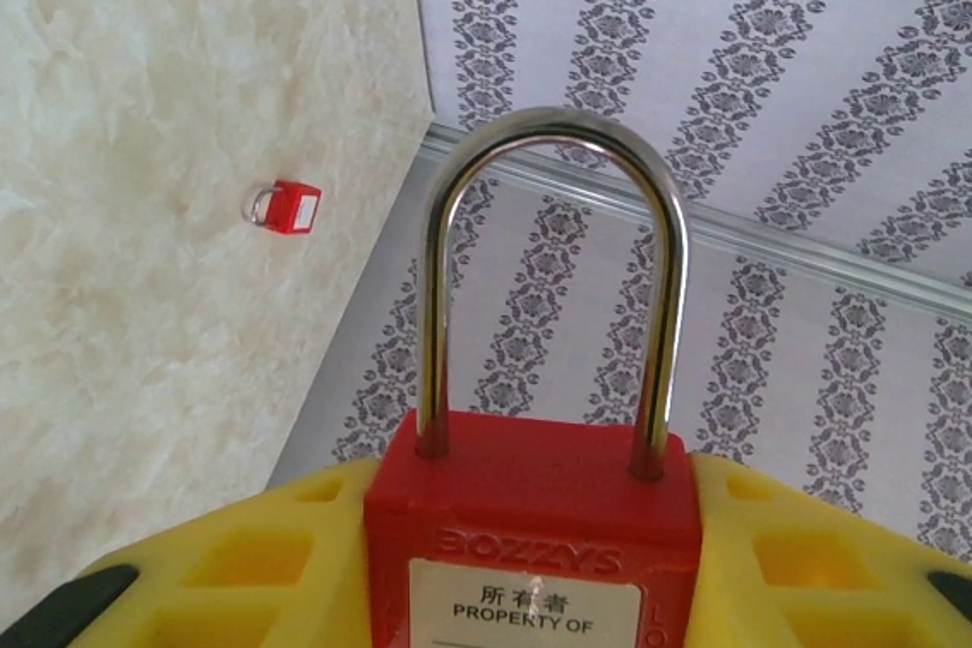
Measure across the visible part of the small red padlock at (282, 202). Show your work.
Real size ≈ 4.1 cm
Endpoints: (275, 231), (288, 180)
Apparent size = √((288 - 275)² + (231 - 180)²) = 53 px
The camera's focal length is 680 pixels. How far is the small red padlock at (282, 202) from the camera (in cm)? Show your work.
Distance = focal length · real size / apparent size = 680 · 4.1 / 53 = 52.6 cm
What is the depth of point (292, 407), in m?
0.710
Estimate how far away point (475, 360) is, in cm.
82.9
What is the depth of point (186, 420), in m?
0.492
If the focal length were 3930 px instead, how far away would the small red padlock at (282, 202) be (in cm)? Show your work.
Distance = focal length · real size / apparent size = 3930 · 4.1 / 53 = 304.0 cm
